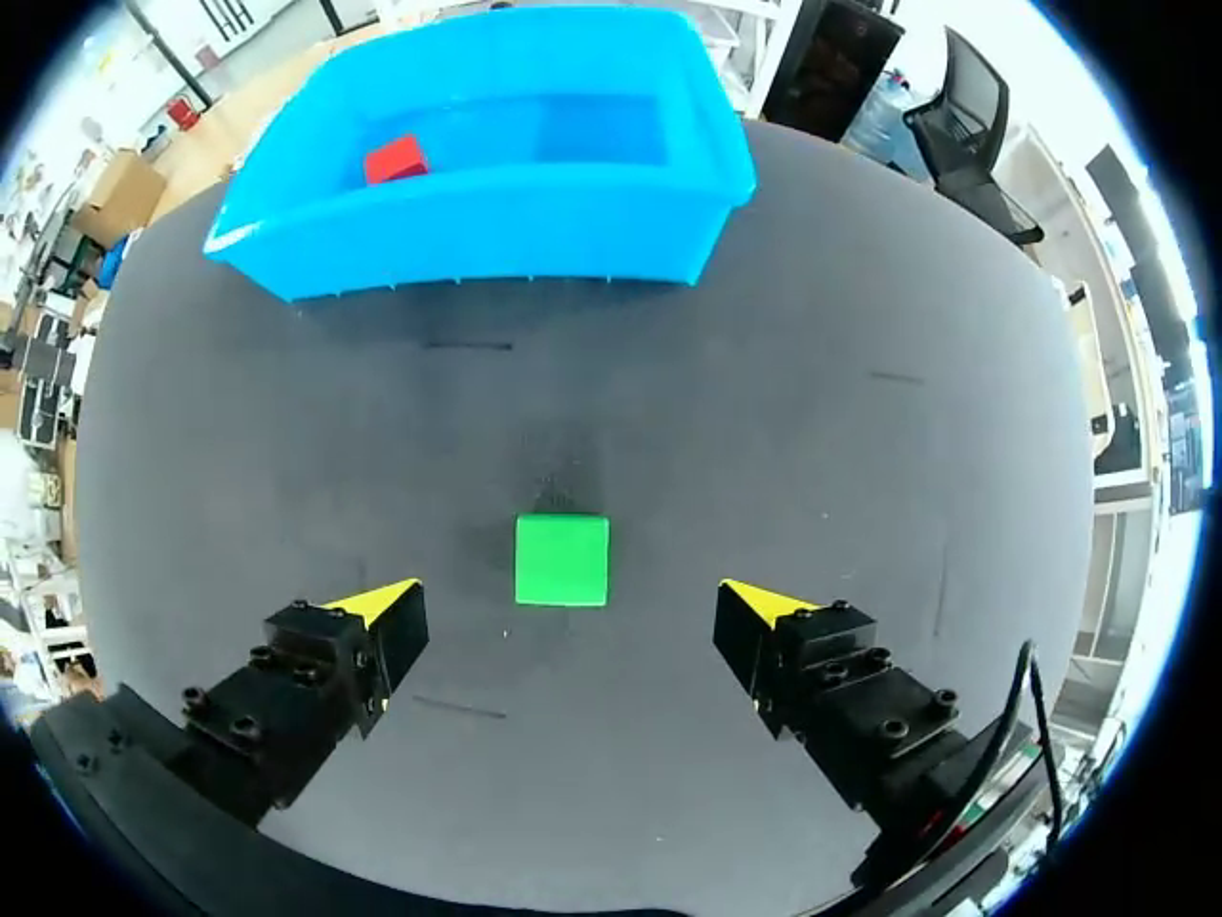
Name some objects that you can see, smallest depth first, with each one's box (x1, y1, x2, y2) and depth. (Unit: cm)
- green cube: [516, 514, 609, 608]; 12.0 cm
- red block: [365, 136, 428, 185]; 14.2 cm

